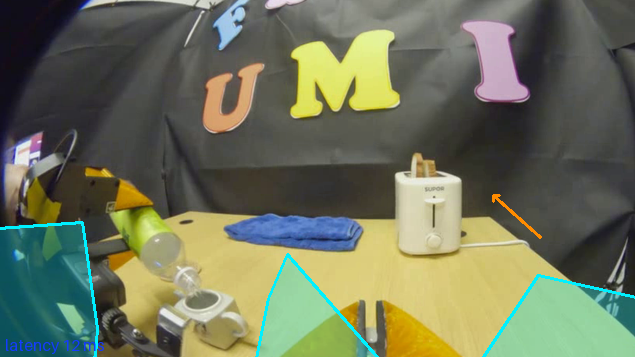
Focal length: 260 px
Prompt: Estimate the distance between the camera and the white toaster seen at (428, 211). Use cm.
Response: Somewhere near 42.0 centimeters.

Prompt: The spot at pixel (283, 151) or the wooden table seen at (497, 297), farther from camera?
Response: I'd go with the spot at pixel (283, 151).

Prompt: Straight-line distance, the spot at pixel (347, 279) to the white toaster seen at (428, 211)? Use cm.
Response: approx 20.3 centimeters

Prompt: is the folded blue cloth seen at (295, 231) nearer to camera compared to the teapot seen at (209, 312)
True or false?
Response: false

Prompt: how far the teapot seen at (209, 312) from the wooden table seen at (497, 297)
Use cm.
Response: About 35.8 centimeters, straight-line.

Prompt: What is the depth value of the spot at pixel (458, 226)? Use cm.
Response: About 41.3 centimeters.

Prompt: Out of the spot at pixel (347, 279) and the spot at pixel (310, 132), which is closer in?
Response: I'd say the spot at pixel (347, 279).

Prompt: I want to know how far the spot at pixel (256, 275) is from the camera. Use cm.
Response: Somewhere near 41.6 centimeters.

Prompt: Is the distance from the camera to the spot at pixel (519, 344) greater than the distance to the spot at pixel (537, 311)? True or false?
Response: false

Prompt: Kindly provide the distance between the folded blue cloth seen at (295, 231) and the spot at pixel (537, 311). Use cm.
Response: Roughly 53.3 centimeters in a straight line.

